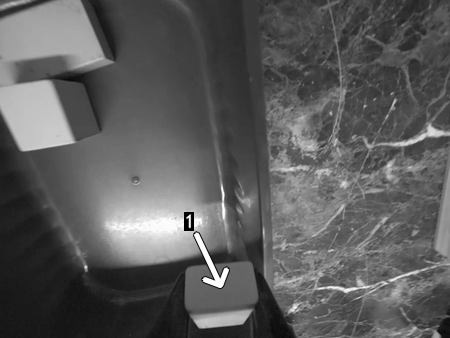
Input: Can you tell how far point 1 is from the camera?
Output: about 7.6 cm
